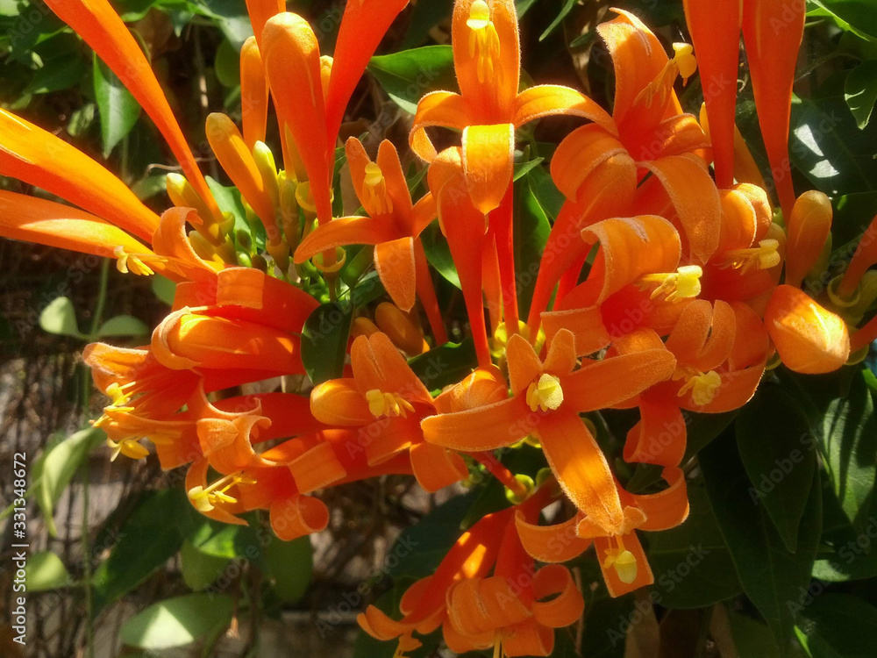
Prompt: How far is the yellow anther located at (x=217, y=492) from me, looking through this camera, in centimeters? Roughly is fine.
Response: Its depth is about 18cm.

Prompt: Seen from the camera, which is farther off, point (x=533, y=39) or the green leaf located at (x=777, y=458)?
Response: point (x=533, y=39)

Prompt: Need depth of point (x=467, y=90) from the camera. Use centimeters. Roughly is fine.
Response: I'd say 17cm.

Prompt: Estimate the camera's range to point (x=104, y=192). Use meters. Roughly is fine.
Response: Approximately 0.19m.

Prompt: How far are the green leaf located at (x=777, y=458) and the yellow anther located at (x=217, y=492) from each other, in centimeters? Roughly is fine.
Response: Somewhere around 10cm.

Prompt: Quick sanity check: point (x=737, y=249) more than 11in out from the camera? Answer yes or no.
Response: No.

